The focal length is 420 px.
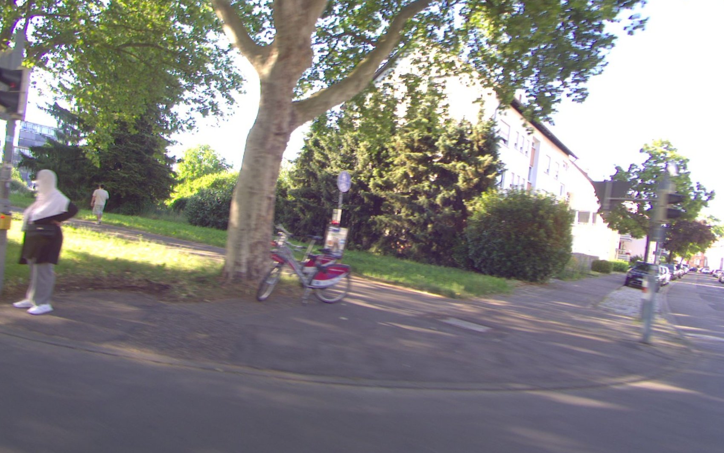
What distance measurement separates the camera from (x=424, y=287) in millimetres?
10813

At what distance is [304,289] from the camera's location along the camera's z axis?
23.3 ft

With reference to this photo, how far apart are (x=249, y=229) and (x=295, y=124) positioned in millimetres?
2026

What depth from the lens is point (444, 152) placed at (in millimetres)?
21204

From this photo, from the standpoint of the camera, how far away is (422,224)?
846 inches

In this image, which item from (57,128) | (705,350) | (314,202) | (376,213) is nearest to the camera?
(705,350)

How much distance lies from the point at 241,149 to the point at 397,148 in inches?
643

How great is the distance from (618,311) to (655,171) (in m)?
18.9

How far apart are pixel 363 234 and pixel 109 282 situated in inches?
682

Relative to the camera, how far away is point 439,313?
8.13m

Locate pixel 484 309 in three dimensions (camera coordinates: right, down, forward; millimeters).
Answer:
(2735, 1778, 9366)

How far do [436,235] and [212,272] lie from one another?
15.2 meters

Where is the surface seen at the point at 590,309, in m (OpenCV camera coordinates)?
(6.54, 2.29, 11.99)

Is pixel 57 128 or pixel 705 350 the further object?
pixel 57 128

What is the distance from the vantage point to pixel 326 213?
25405 millimetres

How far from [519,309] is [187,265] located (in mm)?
7727

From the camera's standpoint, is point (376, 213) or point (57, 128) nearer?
point (376, 213)

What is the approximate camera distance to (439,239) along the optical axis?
21107mm

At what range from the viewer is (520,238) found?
1724 cm

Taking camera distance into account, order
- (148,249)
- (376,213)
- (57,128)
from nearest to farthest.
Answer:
1. (148,249)
2. (376,213)
3. (57,128)

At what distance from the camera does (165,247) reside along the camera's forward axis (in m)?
13.3

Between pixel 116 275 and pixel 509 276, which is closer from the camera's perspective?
pixel 116 275

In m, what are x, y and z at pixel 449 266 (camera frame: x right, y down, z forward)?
(4.23, 1.84, 20.32)
